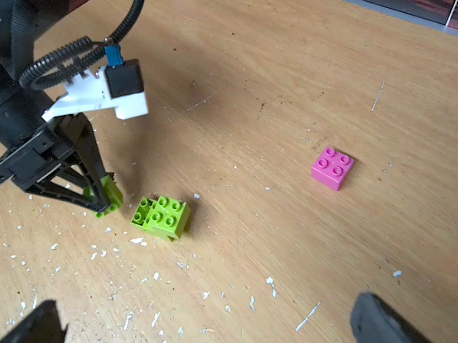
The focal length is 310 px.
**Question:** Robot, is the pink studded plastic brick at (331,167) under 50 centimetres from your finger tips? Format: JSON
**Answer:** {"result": true}

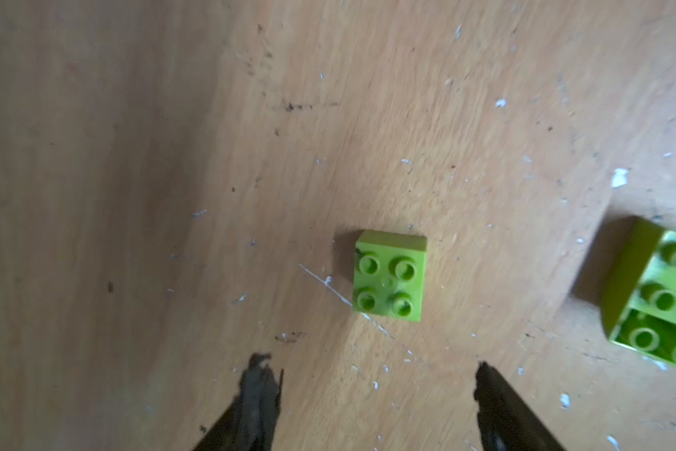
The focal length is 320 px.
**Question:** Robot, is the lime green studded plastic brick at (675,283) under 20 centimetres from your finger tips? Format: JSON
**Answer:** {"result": true}

